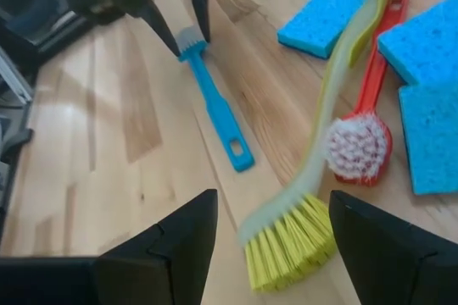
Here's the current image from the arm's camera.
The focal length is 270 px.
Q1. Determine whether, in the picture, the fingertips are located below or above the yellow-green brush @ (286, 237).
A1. above

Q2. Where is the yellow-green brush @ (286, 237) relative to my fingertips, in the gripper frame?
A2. 0.5 in to the right, then 1.8 in down, then 1.4 in forward

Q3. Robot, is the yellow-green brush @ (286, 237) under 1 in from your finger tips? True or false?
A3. false

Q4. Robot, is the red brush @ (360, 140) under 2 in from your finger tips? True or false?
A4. false

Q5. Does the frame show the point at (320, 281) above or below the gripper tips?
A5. below

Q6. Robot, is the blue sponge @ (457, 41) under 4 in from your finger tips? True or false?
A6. false

